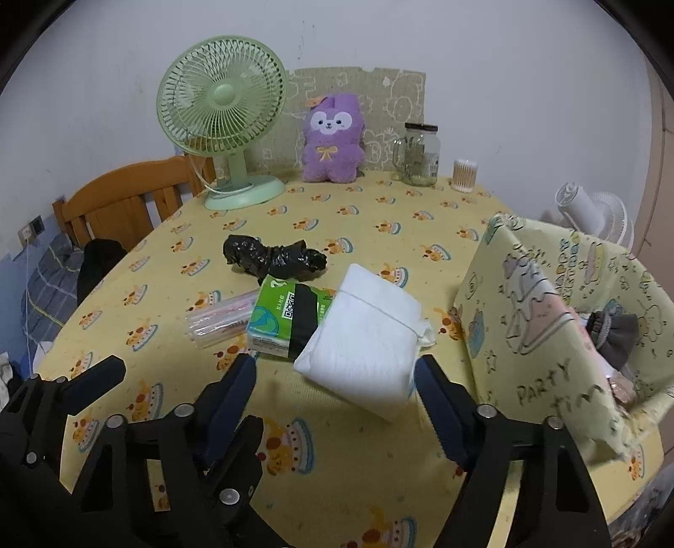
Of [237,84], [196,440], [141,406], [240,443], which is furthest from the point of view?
[237,84]

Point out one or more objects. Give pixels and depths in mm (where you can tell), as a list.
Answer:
- grey sock (615,337)
- patterned yellow box (548,321): 83 mm
- green tissue pack (282,321): 167 mm
- purple plush (333,139): 480 mm
- swab pot (464,170): 474 mm
- white fan (598,215)

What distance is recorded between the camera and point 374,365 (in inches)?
5.56

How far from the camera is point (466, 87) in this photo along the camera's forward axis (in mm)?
439

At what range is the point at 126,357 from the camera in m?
0.181

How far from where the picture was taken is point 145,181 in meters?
0.605

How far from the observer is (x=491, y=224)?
14.5cm

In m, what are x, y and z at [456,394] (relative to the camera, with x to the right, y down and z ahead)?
(0.043, 0.037, 0.080)

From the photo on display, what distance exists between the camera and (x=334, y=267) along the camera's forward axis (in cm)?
27.9

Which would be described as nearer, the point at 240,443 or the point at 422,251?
the point at 240,443

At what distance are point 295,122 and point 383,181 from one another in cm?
27.2

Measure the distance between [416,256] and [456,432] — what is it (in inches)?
9.80

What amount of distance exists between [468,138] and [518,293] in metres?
0.630

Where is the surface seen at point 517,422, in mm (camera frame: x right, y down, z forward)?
(62, 45, 63)

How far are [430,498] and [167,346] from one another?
234mm

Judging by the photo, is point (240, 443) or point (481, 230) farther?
point (481, 230)

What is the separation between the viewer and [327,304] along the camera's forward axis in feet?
0.630

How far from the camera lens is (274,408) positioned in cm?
15.6
